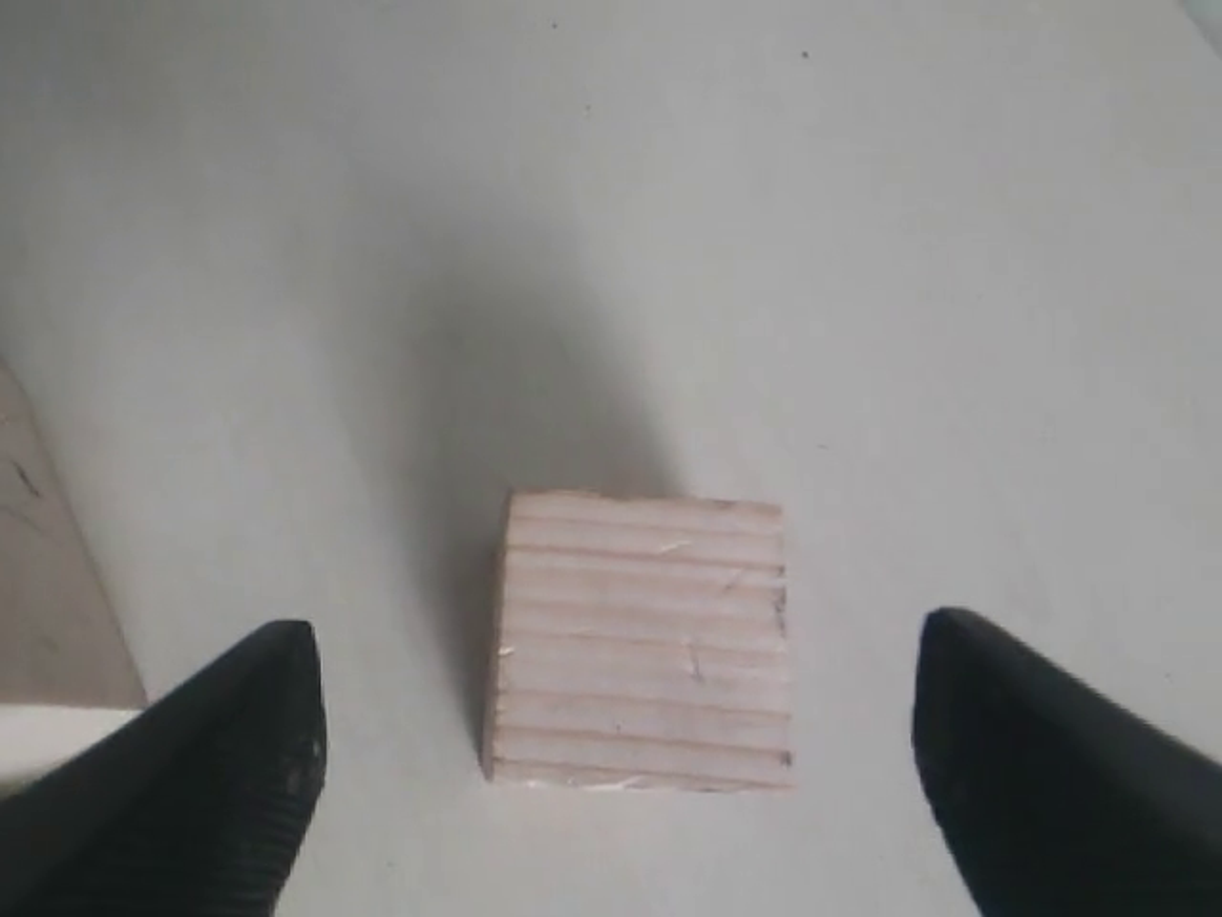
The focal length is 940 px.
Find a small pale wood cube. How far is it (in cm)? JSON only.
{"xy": [642, 654], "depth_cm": 15.9}
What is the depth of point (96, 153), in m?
0.22
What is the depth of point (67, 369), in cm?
20.8
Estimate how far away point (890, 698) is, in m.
0.21
